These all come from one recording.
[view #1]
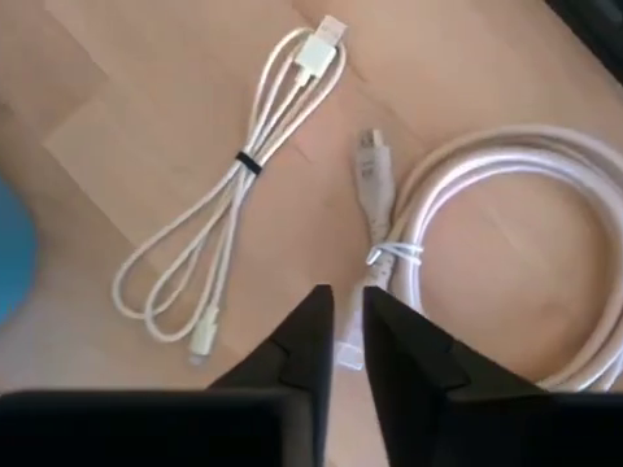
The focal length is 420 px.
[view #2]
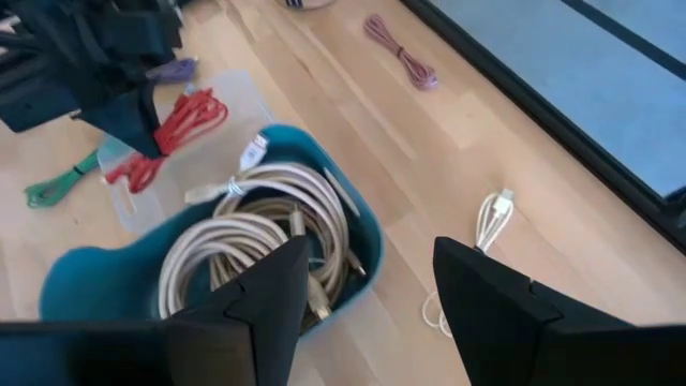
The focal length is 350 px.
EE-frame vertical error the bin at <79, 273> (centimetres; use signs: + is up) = -12.7
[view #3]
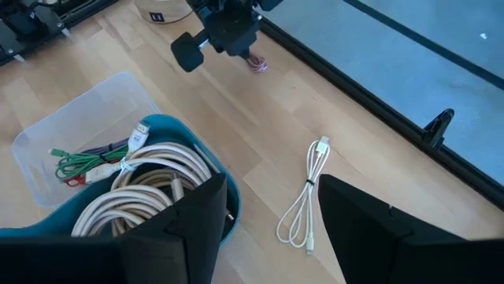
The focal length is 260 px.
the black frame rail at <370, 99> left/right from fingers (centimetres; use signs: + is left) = -19.3
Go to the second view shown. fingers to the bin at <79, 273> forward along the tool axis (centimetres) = 17.6
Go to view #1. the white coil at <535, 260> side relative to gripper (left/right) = right
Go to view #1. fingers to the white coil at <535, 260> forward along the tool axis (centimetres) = 10.1
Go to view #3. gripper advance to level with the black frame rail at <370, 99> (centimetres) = 33.7
